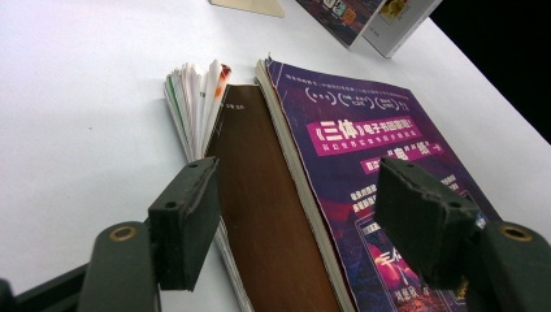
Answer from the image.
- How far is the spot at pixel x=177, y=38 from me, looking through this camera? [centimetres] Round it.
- 20 cm from the camera.
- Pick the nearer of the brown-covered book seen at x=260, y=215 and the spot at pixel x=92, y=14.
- the brown-covered book seen at x=260, y=215
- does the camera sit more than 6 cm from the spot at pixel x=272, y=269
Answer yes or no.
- Yes
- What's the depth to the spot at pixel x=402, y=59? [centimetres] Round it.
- That's 37 cm.
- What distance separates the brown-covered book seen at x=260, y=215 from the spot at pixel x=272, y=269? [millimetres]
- The distance is about 28 mm.
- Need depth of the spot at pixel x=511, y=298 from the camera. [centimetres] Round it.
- It's roughly 5 cm from the lens.
